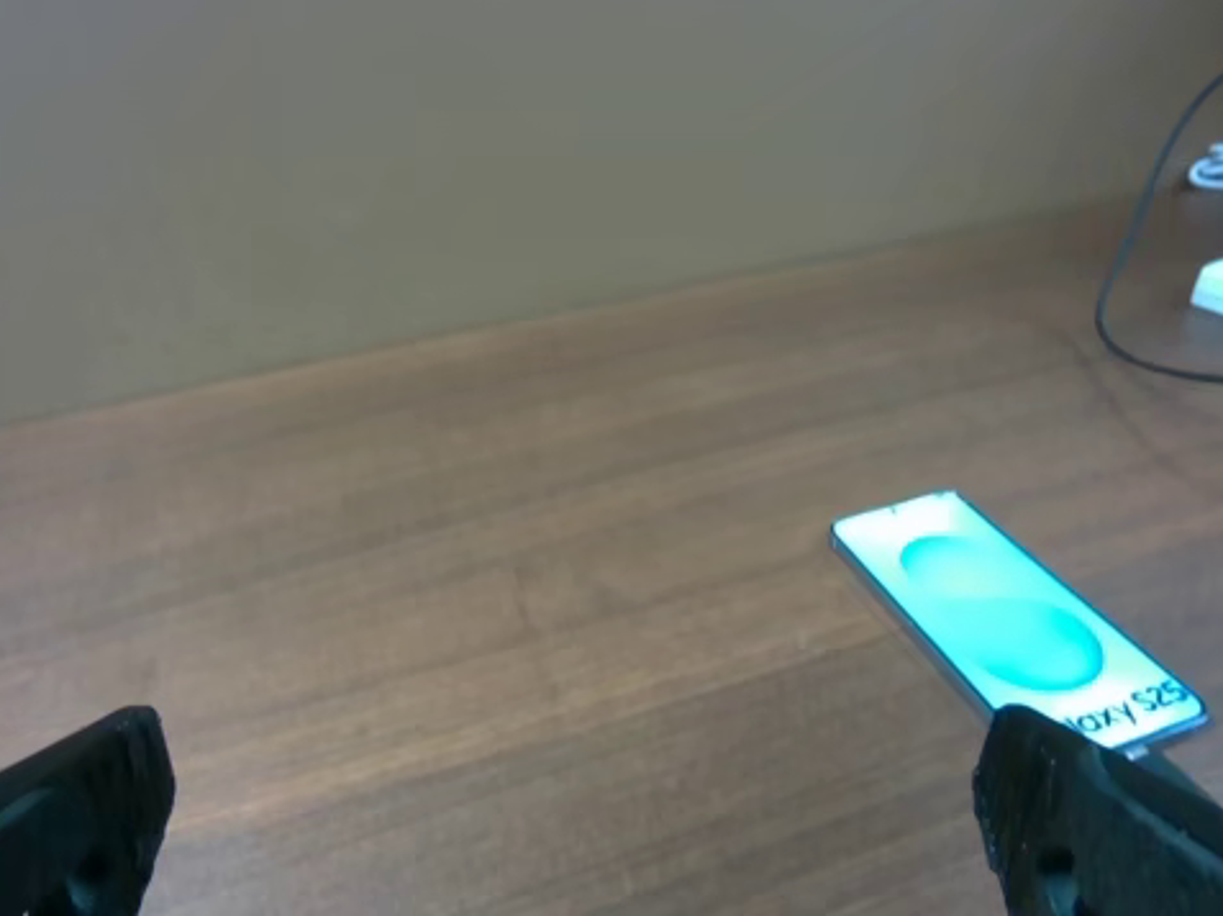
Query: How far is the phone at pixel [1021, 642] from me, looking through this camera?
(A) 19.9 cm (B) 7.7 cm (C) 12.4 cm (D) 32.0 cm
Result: (D) 32.0 cm
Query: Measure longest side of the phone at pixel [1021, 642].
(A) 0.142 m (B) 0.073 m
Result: (A) 0.142 m
